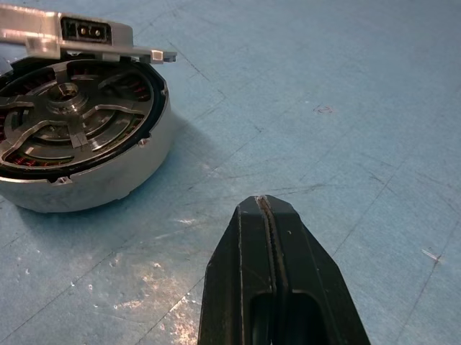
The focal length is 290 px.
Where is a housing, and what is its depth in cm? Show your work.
Pixel: (108, 172)
Endpoints: (88, 17), (88, 208)
Apparent size = 208 - 17 = 191 px
True size ≈ 8.2 cm
Depth = focal length · true size / apparent size = 290 · 8.2 / 191 = 12.5 cm
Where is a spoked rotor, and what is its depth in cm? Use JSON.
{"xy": [68, 119], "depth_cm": 13.1}
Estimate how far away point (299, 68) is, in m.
0.214
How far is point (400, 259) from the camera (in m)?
0.132
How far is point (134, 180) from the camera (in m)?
0.130
